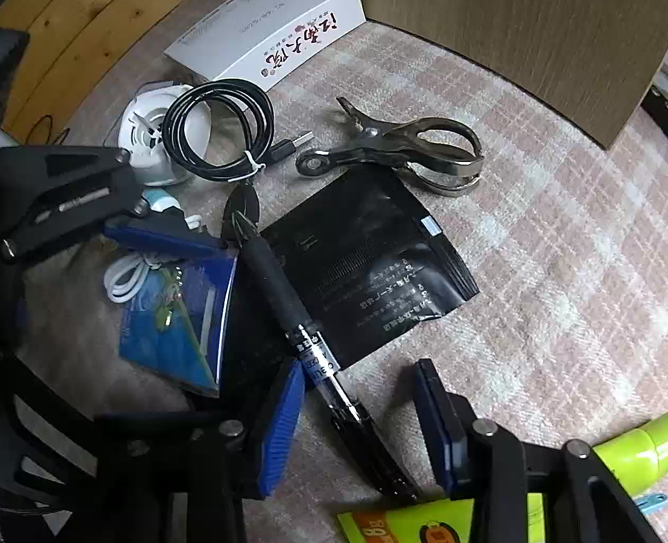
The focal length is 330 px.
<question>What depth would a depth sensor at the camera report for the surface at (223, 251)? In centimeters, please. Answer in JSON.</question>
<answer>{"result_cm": 14.6}</answer>
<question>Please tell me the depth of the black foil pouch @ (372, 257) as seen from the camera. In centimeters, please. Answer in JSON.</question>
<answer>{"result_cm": 13.3}</answer>
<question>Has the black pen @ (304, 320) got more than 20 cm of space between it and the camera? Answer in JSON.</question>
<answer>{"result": false}</answer>
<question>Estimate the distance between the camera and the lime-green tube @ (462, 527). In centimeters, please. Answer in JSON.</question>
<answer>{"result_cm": 8.8}</answer>
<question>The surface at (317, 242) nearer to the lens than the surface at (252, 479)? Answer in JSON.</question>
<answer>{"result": false}</answer>
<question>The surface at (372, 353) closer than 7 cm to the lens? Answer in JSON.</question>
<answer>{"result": false}</answer>
